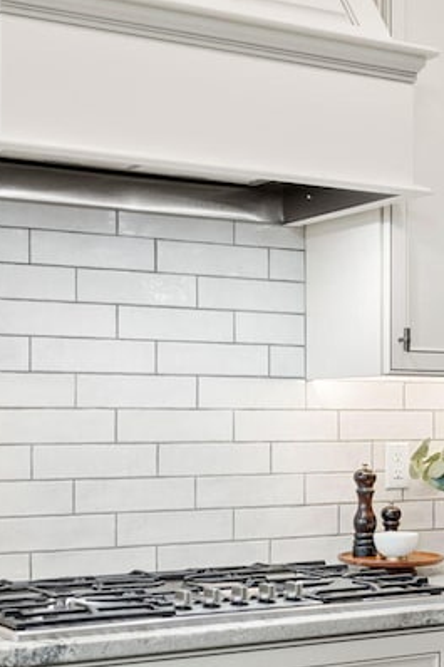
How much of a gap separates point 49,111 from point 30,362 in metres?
0.69

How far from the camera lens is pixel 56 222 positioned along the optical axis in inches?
114

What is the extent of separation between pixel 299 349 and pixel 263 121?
80cm

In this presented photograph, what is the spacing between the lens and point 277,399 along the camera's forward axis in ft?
10.5

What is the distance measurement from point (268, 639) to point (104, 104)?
108 cm

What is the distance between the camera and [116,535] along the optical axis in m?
2.93

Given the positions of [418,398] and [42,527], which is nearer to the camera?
[42,527]

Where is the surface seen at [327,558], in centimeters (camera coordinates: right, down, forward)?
(28, 59, 323)

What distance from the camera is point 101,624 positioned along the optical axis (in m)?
2.23

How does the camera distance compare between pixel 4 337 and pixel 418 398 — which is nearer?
pixel 4 337

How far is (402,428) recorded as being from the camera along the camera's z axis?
3.41 m

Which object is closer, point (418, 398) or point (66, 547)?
point (66, 547)

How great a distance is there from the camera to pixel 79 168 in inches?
113

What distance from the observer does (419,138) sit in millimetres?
3089

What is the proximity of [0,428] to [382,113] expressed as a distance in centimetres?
111

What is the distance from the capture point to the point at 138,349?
2997 mm

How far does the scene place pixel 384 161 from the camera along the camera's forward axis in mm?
2789

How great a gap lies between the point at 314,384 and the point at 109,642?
4.10 ft

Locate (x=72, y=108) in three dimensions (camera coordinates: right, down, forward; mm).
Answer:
(-286, -430, 2403)

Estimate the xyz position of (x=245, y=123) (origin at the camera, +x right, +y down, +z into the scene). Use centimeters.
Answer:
(5, -44, 260)

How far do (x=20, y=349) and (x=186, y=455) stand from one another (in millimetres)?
500
